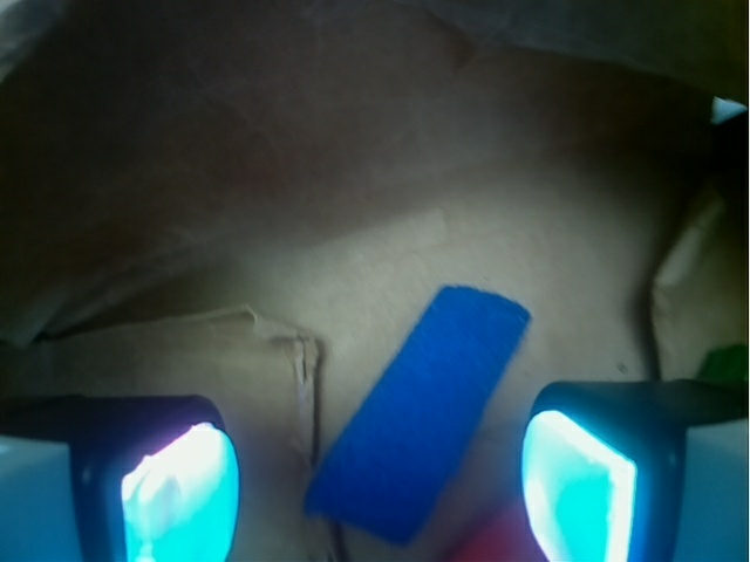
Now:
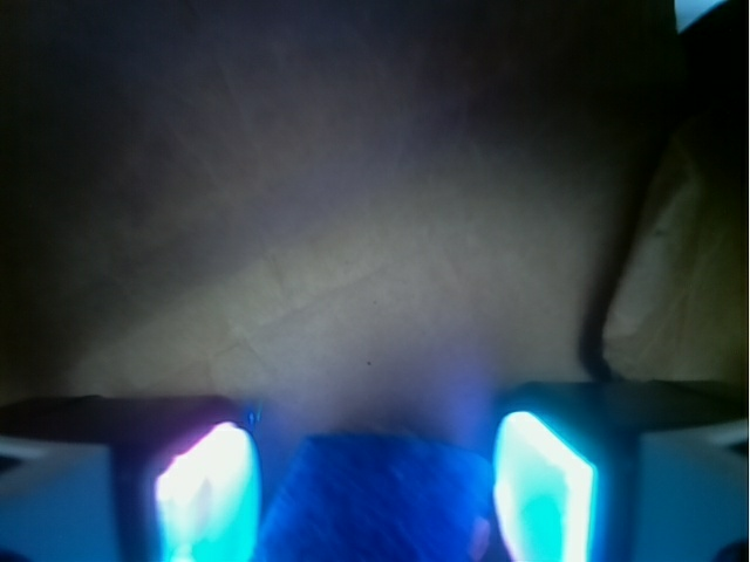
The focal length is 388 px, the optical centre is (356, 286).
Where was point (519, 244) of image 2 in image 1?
[582, 224]
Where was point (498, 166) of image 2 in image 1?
[579, 174]
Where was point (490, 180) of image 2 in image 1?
[572, 182]
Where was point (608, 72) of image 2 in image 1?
[662, 129]
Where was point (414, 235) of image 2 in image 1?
[517, 205]
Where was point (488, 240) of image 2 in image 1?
[563, 217]
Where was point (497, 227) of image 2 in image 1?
[570, 211]
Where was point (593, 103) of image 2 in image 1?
[648, 147]
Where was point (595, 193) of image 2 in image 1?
[638, 203]
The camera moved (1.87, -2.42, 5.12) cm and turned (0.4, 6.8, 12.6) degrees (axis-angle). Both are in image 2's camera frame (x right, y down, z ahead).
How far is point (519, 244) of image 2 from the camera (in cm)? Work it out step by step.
In image 1: (582, 224)
Lens distortion: small
Corrected for the turn = (582, 224) rotated by (-0.4, -6.8, -12.6) degrees = (507, 190)
Disparity in y = 190 - 244 = -54 px
Pixels from centre = 190 - 286 = -96 px
Depth = (focal length × move down - pixels from centre × move ahead) / disparity = (388 × (-2.42) - (-96) × 5.12) / (-54) = (-938.96 - (-491.52)) / (-54) = -447.44 / (-54) = 8.3 cm
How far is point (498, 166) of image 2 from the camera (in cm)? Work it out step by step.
In image 1: (579, 174)
Lens distortion: too large to triangulate
Depth ≈ 7.7 cm
